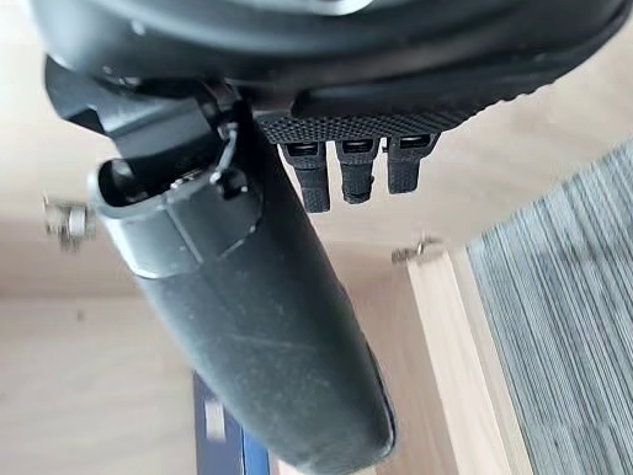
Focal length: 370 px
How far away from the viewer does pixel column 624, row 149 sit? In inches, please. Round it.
approximately 21 in

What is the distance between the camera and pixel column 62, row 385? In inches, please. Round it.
approximately 21 in

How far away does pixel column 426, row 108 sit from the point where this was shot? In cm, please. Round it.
approximately 7 cm

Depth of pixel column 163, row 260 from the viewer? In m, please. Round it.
approximately 0.06 m

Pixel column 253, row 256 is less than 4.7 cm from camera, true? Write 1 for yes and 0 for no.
0

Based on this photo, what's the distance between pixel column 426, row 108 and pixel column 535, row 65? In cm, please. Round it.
approximately 2 cm

